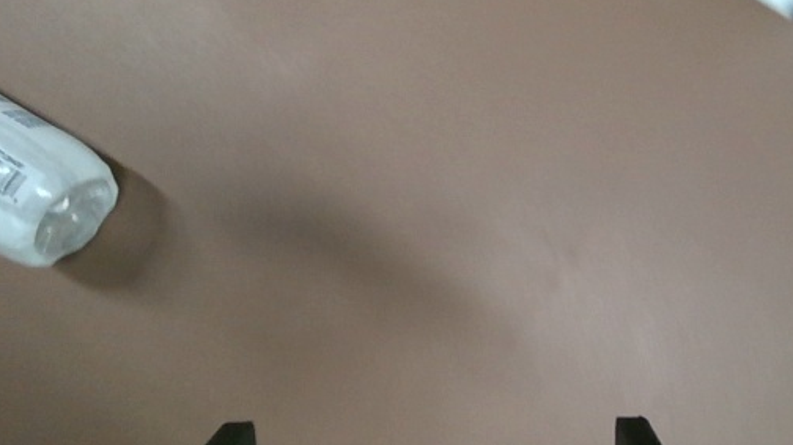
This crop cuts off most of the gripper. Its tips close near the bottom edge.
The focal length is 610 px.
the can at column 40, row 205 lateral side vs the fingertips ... left
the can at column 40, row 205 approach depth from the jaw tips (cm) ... 16.1
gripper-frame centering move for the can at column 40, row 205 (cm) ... 21.8 left, 4.3 up
